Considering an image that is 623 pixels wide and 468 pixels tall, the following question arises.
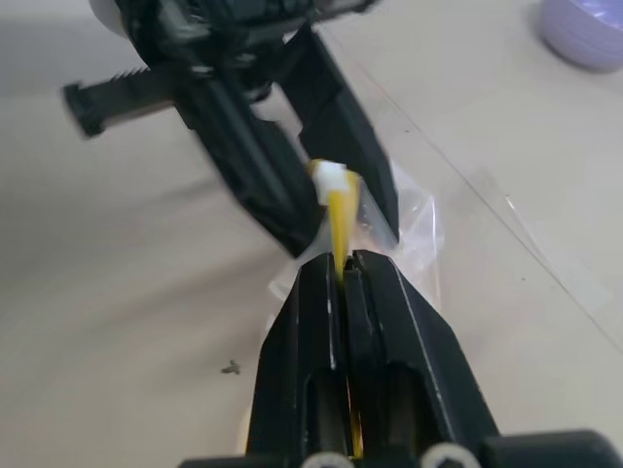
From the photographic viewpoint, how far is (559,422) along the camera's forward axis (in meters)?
0.20

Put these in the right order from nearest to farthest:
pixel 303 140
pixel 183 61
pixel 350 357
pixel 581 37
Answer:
pixel 350 357
pixel 183 61
pixel 303 140
pixel 581 37

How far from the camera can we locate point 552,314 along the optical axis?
0.789 feet

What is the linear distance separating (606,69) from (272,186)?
1.525 feet

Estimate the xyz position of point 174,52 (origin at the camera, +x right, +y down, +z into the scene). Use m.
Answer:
(-0.039, -0.052, 0.111)

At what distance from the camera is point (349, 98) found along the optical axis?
0.14 metres

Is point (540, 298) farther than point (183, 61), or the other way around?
point (540, 298)

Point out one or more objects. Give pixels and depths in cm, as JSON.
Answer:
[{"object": "yellow seal strip", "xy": [338, 219], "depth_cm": 10.5}]

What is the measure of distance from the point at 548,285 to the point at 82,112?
0.27 m

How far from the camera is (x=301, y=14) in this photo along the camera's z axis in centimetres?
12.6

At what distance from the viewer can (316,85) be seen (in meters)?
0.14

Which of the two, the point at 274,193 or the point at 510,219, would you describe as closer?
the point at 274,193

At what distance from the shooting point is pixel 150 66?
11.6 cm

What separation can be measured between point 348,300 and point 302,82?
10.2cm

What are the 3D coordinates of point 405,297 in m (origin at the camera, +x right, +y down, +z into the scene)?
(0.018, 0.012, 0.071)

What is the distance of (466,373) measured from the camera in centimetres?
6.0

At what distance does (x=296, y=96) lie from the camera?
0.493 ft

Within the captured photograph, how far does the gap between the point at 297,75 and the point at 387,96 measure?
0.594 ft
